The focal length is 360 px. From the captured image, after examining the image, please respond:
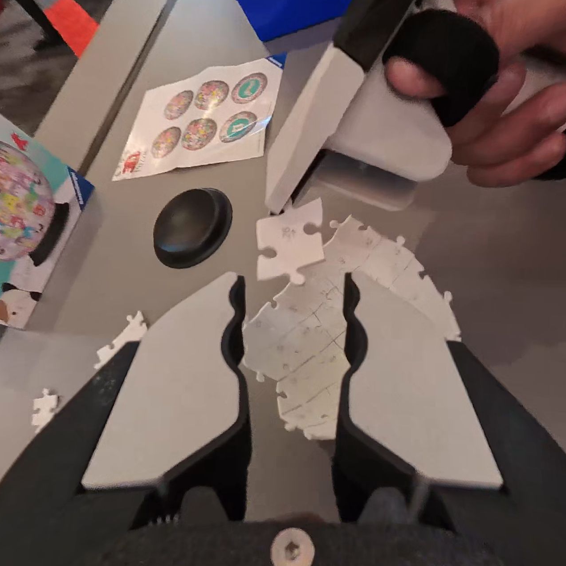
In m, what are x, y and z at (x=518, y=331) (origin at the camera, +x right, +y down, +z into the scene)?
(0.145, 0.031, 0.211)

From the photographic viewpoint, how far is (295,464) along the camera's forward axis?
23.2cm

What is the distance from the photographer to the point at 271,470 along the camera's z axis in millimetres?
236

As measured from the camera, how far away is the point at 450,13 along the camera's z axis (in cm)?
11.9

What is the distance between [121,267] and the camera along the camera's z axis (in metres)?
0.39

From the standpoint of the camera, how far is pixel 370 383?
0.257ft

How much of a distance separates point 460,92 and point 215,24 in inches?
19.72

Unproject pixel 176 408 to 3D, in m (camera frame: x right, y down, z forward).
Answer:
(-0.022, 0.027, 0.074)

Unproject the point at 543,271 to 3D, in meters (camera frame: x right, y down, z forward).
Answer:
(0.166, -0.005, 0.220)

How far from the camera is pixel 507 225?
0.791 ft

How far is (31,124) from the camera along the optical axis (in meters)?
2.30

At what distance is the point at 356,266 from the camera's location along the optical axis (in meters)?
0.19

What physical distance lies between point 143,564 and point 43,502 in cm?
2.4

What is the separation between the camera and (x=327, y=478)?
0.723ft
